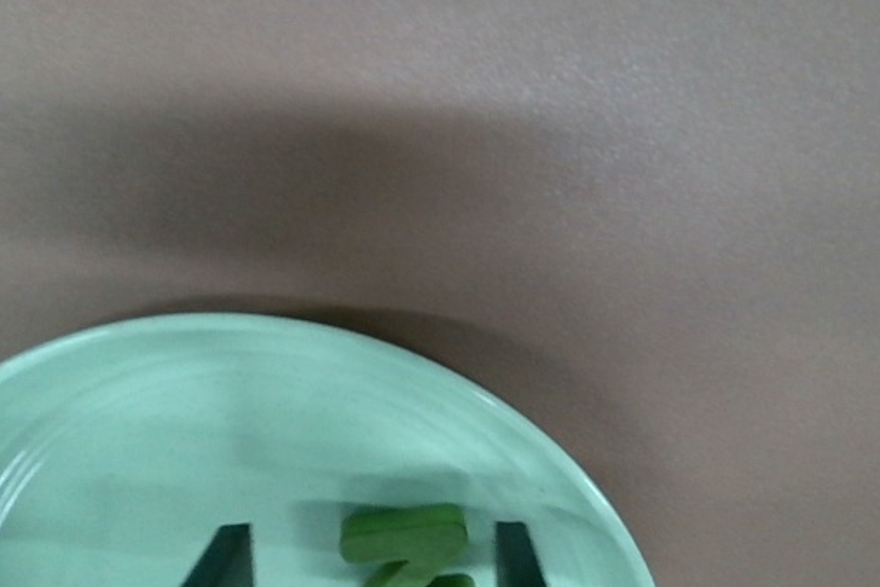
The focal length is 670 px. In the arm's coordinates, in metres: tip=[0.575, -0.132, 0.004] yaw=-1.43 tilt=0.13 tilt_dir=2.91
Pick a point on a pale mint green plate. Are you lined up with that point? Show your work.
Pale mint green plate: at (59, 492)
Where the gripper would land: (372, 552)
Error right in the picture ≈ -0.080 m
Error up in the picture ≈ 0.012 m
Picture right, in the arm's axes = (cos(yaw), sin(yaw)) = (cos(-1.43), sin(-1.43)) = (0.140, -0.990)
Picture up, in the arm's axes = (-sin(yaw), cos(yaw)) = (0.990, 0.140)
Move = error right × picture right + error up × picture up = -0.080 × (0.140, -0.990) + 0.012 × (0.990, 0.140) = (0.001, 0.081) m
Target = tip + move = (0.575, -0.132) + (0.001, 0.081) = (0.576, -0.051) m
Distance to move = √(0.001² + 0.081²) = 0.081 m
Lined up (within 0.02 m)? 0.081 ≥ 0.02, so no
